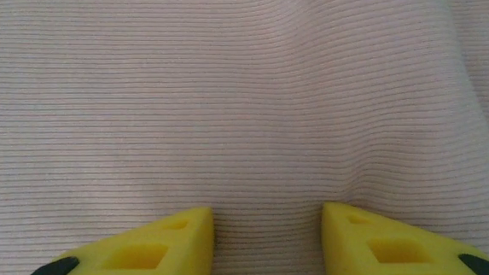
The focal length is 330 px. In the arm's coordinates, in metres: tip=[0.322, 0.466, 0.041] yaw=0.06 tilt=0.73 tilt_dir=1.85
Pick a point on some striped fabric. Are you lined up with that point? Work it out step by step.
Striped fabric: at (260, 56)
Going straight down, the gripper lands at: (268, 221)
Gap right in the image ~ -0.001 m
Gap up in the image ~ 0.049 m
Image right, in the arm's axes = (cos(yaw), sin(yaw)) = (cos(0.06), sin(0.06)) = (0.998, 0.060)
Image up, in the arm's axes = (-sin(yaw), cos(yaw)) = (-0.060, 0.998)
Move = gap right * image right + gap up * image up = -0.001 * (0.998, 0.060) + 0.049 * (-0.060, 0.998) = (-0.004, 0.049) m
Goal = tip + move = (0.322, 0.466) + (-0.004, 0.049) = (0.318, 0.515) m
Length of the move = sqrt((-0.004)**2 + 0.049**2) = 0.049 m
Lined up (within 0.02 m)? 0.049 >= 0.02, so no
